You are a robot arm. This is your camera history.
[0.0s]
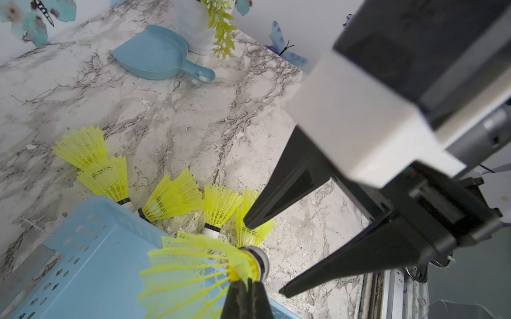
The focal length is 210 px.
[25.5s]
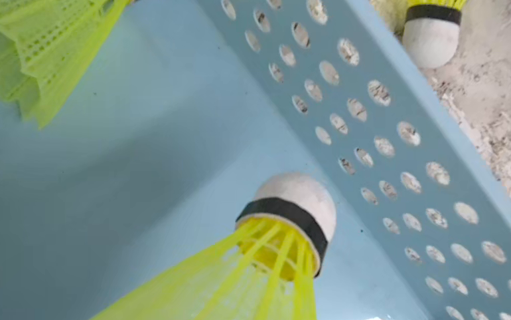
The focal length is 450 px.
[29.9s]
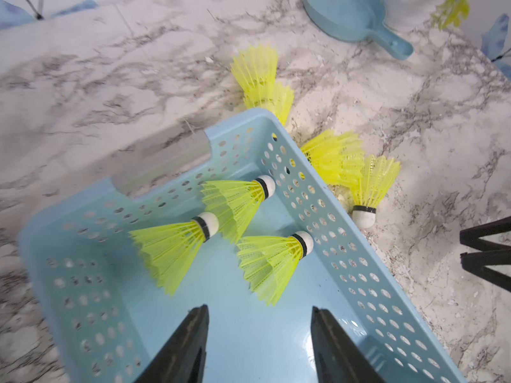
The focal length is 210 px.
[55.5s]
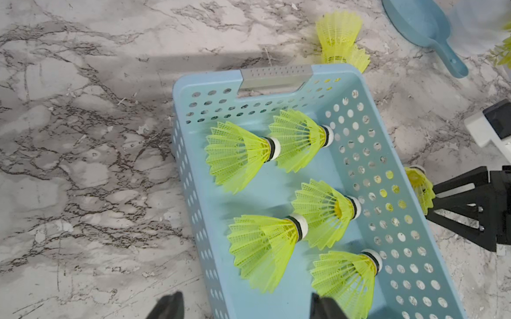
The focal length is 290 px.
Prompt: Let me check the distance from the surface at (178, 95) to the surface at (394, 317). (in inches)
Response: 12.1 in.

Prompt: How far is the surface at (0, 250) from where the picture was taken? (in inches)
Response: 8.7 in.

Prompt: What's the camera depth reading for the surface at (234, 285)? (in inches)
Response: 11.1 in.

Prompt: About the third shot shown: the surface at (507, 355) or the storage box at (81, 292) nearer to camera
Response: The storage box at (81, 292).

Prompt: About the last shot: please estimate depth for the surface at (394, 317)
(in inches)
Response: 12.9 in.

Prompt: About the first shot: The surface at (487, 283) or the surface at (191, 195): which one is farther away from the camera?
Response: The surface at (487, 283).

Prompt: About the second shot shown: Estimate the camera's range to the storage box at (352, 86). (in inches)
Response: 5.7 in.

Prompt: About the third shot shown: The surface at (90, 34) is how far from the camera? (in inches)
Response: 11.7 in.

